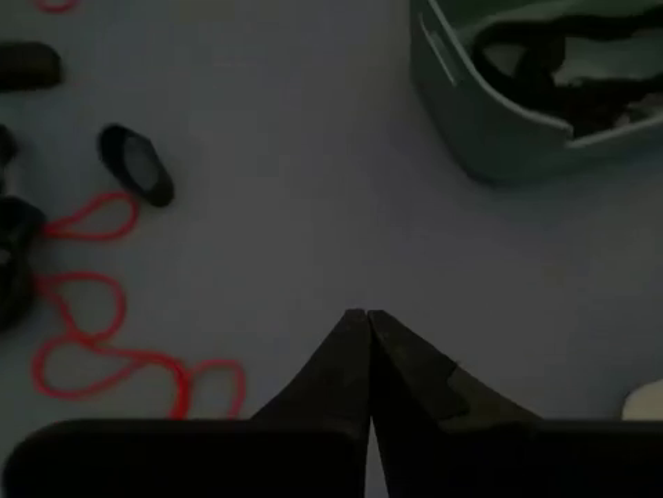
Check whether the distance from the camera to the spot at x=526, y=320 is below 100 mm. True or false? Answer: False.
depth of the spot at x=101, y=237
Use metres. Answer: 0.254 m, roughly.
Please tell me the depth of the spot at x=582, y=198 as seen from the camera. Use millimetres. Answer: About 252 mm.
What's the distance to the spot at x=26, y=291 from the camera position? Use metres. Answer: It's roughly 0.224 m from the lens.
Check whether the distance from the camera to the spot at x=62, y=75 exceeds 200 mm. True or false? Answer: True.
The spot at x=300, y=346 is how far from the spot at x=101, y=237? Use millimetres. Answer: Just about 131 mm.
